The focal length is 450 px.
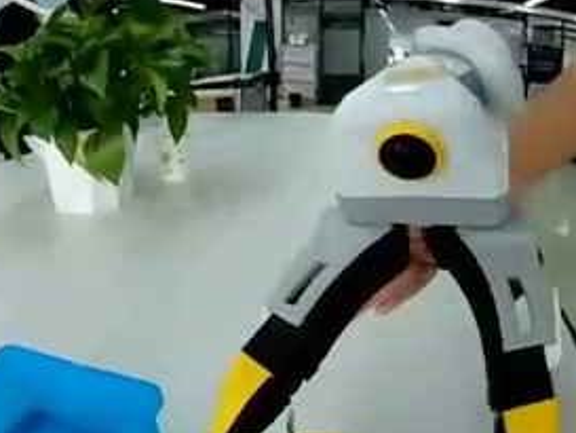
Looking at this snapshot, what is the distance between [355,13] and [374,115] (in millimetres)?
5829

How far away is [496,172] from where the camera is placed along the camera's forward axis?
160 millimetres

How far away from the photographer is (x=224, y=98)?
298.0 centimetres

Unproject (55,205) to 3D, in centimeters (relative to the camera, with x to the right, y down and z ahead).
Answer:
(-36.6, -2.0, 63.7)

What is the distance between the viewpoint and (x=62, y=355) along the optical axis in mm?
303

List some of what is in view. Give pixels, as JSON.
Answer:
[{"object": "potted plant", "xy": [93, 100]}]

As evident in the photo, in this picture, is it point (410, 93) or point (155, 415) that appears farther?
point (155, 415)

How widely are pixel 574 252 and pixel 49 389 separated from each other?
302.3cm

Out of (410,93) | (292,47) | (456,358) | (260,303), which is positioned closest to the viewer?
(410,93)

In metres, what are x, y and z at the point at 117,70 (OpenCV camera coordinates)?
(-0.208, -0.181, 0.499)

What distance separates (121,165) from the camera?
0.54 metres

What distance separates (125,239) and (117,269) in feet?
0.27

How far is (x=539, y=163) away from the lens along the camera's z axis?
0.787ft

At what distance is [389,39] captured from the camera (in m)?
5.30

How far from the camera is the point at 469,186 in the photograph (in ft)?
0.53

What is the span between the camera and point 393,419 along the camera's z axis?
251mm

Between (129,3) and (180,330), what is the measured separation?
0.47 m

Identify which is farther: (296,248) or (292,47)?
(292,47)
